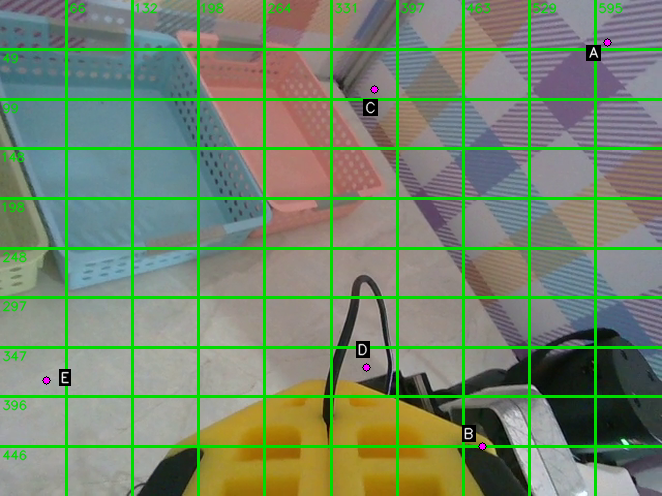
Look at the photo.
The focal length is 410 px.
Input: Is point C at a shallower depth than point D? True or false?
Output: false
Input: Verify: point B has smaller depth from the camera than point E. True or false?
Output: true
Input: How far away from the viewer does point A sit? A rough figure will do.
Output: Estimated at 565 mm.
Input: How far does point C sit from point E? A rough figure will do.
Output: I'd say 770 mm.
